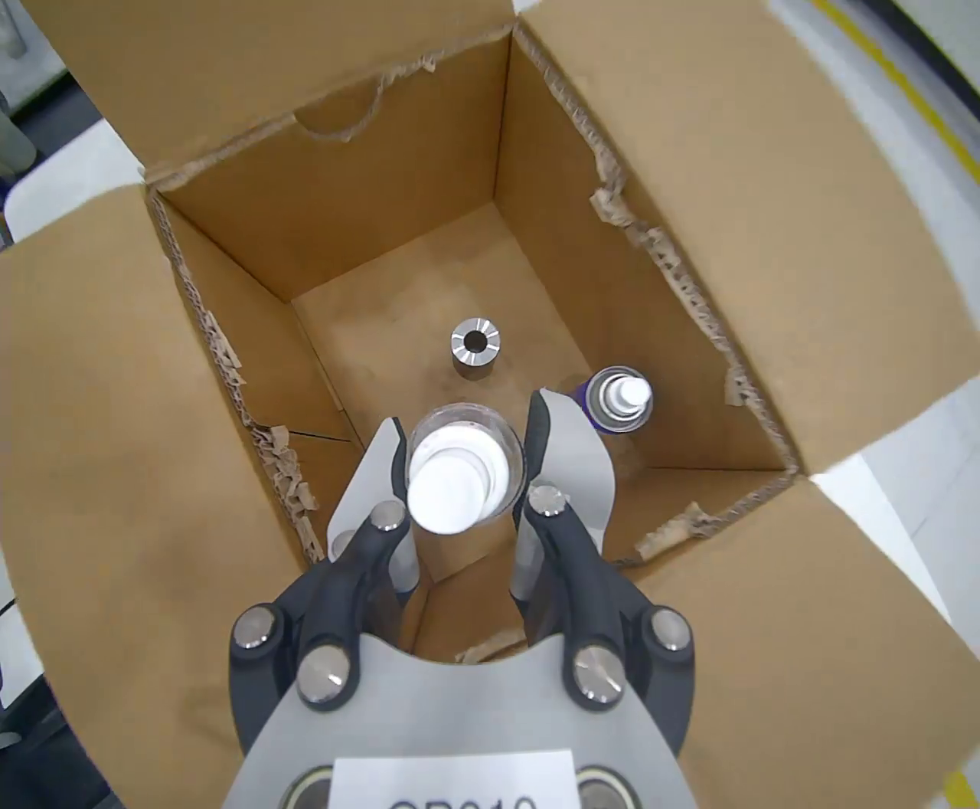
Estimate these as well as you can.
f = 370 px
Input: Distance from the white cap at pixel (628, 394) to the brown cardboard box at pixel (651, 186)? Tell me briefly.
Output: approx 11.2 cm
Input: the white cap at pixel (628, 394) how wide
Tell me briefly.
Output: Somewhere near 2.6 cm.
